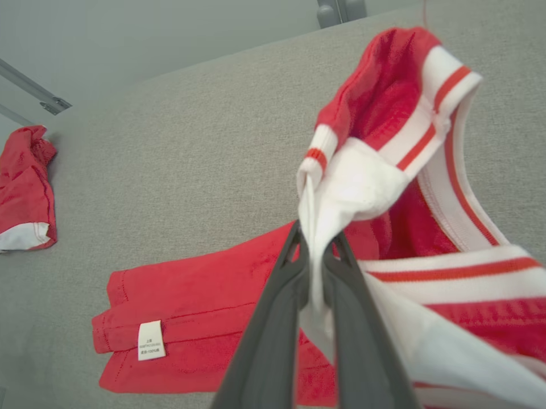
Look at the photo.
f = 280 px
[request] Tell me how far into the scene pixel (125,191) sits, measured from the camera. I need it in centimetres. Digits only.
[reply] 38.6
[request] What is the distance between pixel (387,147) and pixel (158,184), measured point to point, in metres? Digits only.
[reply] 0.315
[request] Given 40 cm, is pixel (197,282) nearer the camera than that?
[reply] yes
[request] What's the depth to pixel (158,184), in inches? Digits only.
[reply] 14.3
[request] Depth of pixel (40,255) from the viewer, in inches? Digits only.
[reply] 16.8
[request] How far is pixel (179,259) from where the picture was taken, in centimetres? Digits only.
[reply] 29.6
